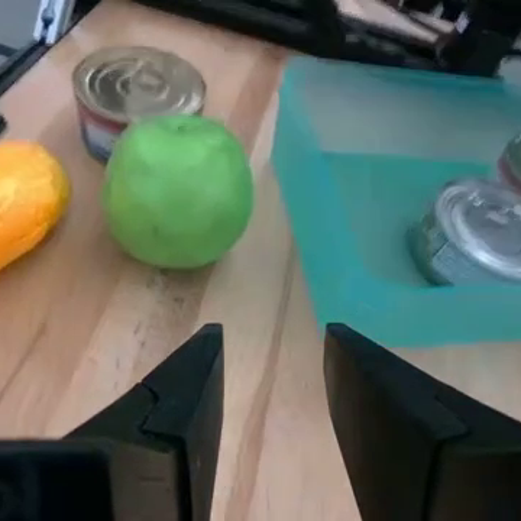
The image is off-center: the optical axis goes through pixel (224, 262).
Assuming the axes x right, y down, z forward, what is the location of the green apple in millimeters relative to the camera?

[-22, -35, 222]

